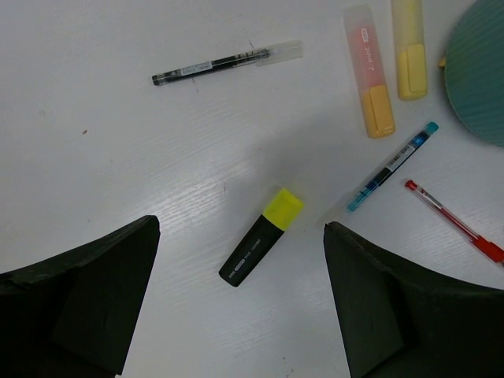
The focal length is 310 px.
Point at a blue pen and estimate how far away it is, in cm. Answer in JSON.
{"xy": [417, 142], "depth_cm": 28.2}
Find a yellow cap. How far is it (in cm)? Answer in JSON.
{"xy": [282, 210], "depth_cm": 28.6}
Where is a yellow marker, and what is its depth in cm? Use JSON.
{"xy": [408, 13], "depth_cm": 27.3}
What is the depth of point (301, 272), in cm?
30.5
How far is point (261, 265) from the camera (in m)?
0.306
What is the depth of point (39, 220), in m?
0.312
